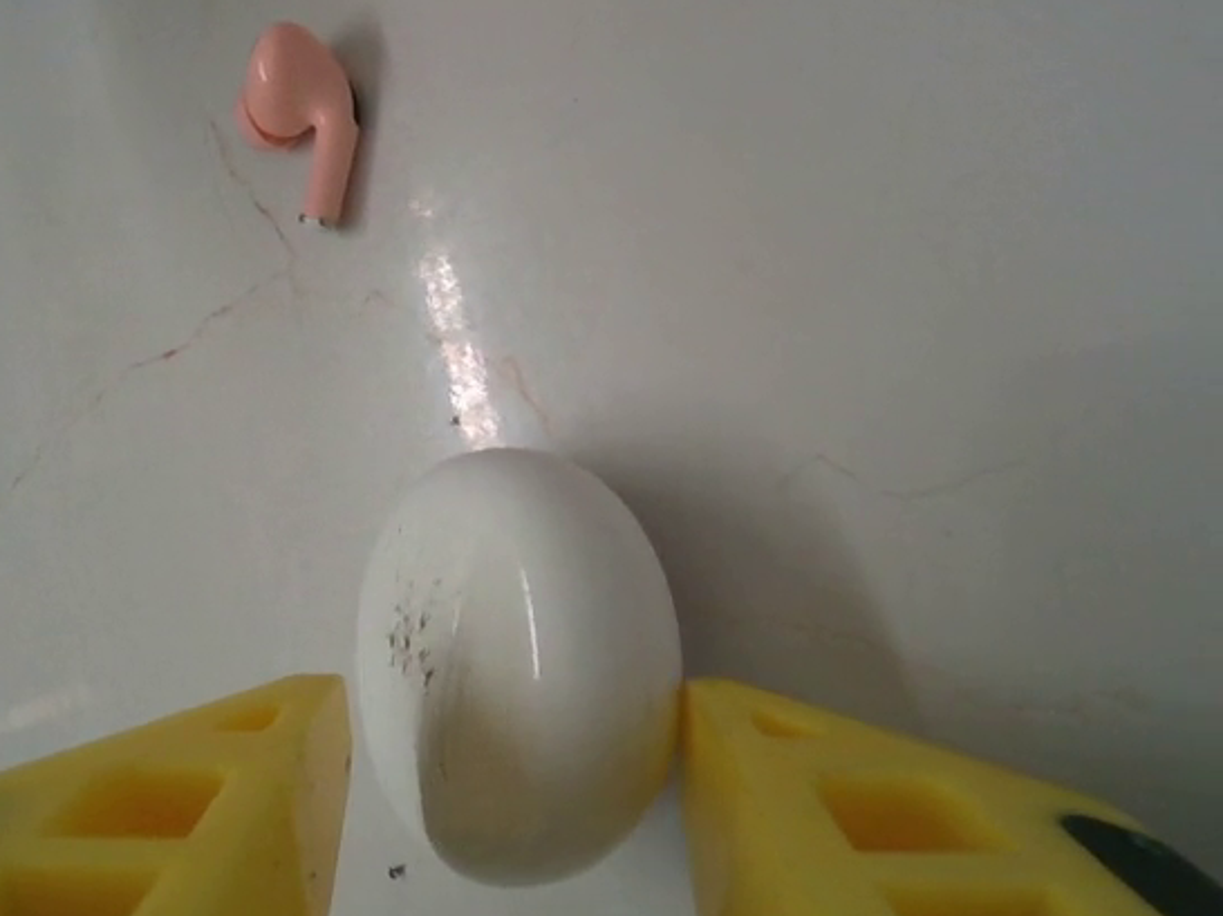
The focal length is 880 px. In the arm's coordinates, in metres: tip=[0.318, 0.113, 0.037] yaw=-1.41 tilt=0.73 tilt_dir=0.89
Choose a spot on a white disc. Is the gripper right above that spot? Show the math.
White disc: at (518, 659)
Spot straight below the gripper: (514, 717)
Error right in the image ≈ 0.003 m
Error up in the image ≈ 0.008 m
Image right, in the arm's axes = (cos(yaw), sin(yaw)) = (cos(-1.41), sin(-1.41)) = (0.160, -0.987)
Image up, in the arm's axes = (-sin(yaw), cos(yaw)) = (0.987, 0.160)
Move = error right × image right + error up × image up = 0.003 × (0.160, -0.987) + 0.008 × (0.987, 0.160) = (0.008, -0.002) m
Target = tip + move = (0.318, 0.113) + (0.008, -0.002) = (0.326, 0.111) m
Distance to move = √(0.008² + (-0.002)²) = 0.008 m
Lined up (within 0.02 m)? 0.008 < 0.02, so yes
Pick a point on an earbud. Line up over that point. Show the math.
Earbud: at (299, 97)
Spot straight below the gripper: (514, 717)
Error right in the image ≈ -0.049 m
Error up in the image ≈ 0.083 m
Image right, in the arm's axes = (cos(yaw), sin(yaw)) = (cos(-1.41), sin(-1.41)) = (0.160, -0.987)
Image up, in the arm's axes = (-sin(yaw), cos(yaw)) = (0.987, 0.160)
Move = error right × image right + error up × image up = -0.049 × (0.160, -0.987) + 0.083 × (0.987, 0.160) = (0.074, 0.062) m
Target = tip + move = (0.318, 0.113) + (0.074, 0.062) = (0.392, 0.175) m
Distance to move = √(0.074² + 0.062²) = 0.097 m
Lined up before the move (within 0.02 m)? 0.097 ≥ 0.02, so no
